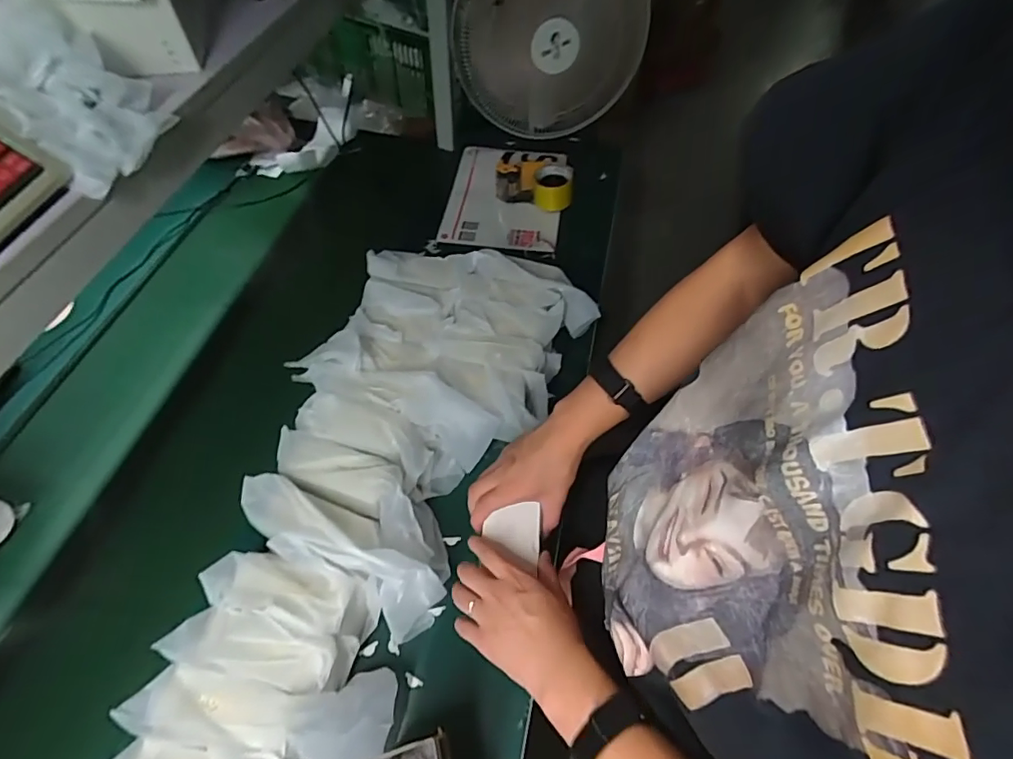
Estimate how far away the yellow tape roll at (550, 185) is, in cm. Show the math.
Edge pixels: (552, 163), (552, 212)
Physical size ≈ 10.4 cm
Size in the image = 212 - 163 = 49 px
Focal length ≈ 510 px
Depth = focal length * physical size / size in the image = 510 * 10.4 / 49 = 108.2 cm
